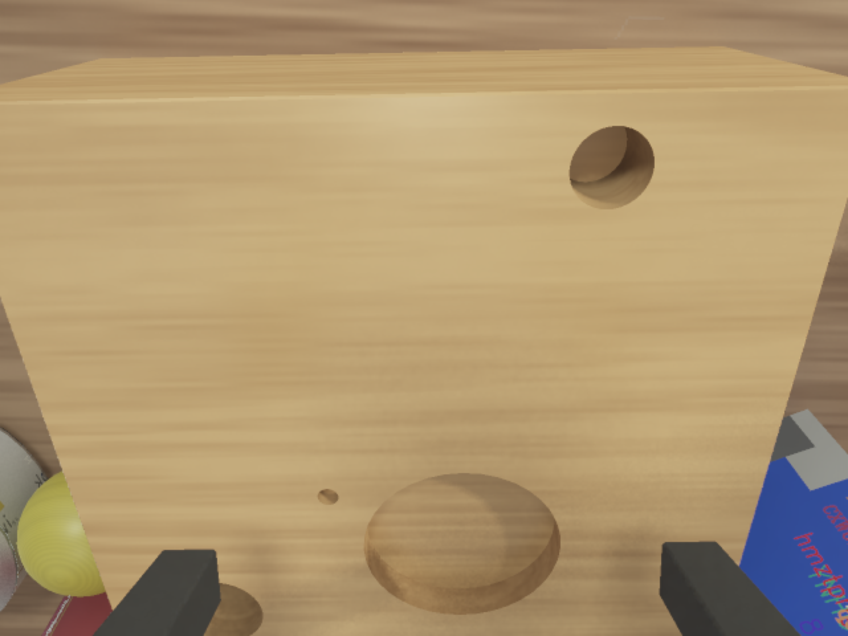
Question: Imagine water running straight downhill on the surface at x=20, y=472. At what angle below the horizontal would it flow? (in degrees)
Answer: 90°

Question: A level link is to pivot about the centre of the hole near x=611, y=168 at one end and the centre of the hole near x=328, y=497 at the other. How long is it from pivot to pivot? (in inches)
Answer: 3.8 inches

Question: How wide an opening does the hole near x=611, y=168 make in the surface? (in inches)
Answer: 0.6 inches

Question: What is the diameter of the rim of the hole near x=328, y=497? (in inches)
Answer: 0.2 inches

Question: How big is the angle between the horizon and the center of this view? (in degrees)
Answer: 62°

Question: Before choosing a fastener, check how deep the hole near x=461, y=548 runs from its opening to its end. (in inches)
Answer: 0.3 inches

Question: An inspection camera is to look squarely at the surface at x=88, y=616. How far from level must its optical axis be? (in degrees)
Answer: 0°

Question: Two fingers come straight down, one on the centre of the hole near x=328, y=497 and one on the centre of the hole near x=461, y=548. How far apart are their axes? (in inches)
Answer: 1.4 inches

